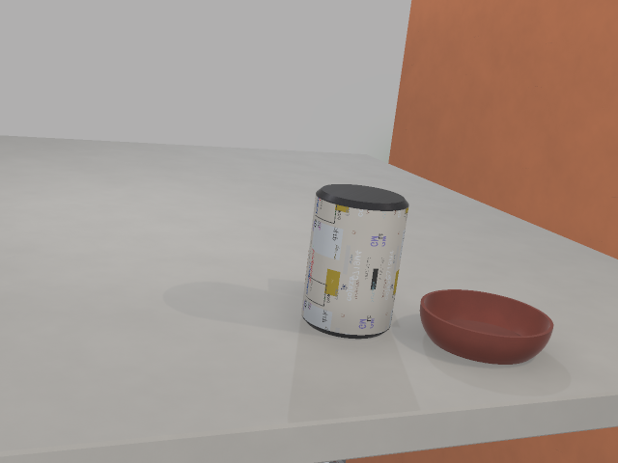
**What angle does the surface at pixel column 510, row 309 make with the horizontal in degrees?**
80

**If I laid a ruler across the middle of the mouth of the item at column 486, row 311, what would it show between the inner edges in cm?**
10.0

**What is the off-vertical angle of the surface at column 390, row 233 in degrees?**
0

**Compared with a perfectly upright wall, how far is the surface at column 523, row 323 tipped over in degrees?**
23

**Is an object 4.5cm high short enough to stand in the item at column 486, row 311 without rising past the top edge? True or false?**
False

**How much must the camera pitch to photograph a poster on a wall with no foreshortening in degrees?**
14

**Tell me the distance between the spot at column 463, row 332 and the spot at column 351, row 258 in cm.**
10.0

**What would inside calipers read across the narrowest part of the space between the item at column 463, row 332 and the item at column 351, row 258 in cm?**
2.1

